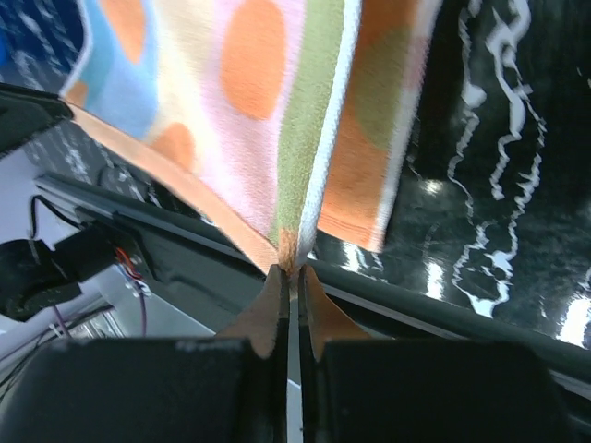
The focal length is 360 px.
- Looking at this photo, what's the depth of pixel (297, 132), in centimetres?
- Close to 14.6 centimetres.
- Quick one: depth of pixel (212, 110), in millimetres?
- Roughly 198 millimetres.
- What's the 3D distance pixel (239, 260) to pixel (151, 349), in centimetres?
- About 28.2 centimetres apart.
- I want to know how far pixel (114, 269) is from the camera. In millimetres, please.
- I'd estimate 592 millimetres.
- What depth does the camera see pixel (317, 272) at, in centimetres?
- Around 24.2 centimetres.
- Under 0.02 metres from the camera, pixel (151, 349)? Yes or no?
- No
